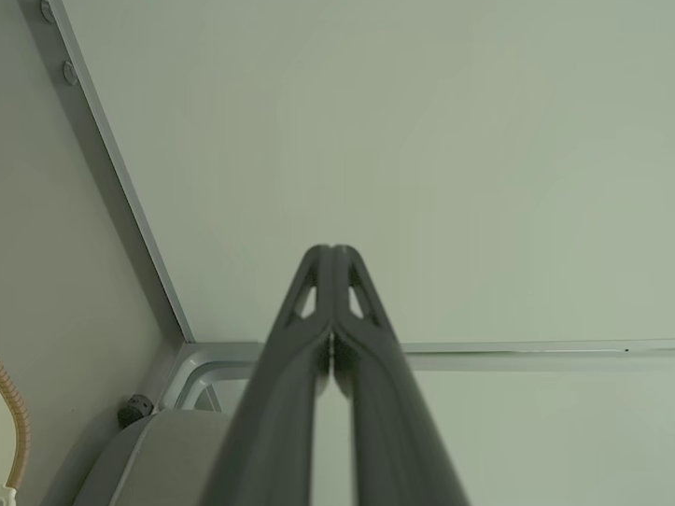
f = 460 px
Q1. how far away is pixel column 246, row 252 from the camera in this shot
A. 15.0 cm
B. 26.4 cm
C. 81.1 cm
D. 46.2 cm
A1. C

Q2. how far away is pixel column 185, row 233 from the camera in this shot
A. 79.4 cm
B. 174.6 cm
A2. A

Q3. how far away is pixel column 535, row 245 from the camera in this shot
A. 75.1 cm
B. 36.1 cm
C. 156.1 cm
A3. A

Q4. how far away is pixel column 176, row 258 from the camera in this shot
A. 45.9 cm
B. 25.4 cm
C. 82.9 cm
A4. C

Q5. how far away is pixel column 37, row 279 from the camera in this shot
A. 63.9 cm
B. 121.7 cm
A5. A

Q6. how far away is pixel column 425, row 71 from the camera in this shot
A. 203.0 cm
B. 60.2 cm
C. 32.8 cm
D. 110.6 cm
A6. B

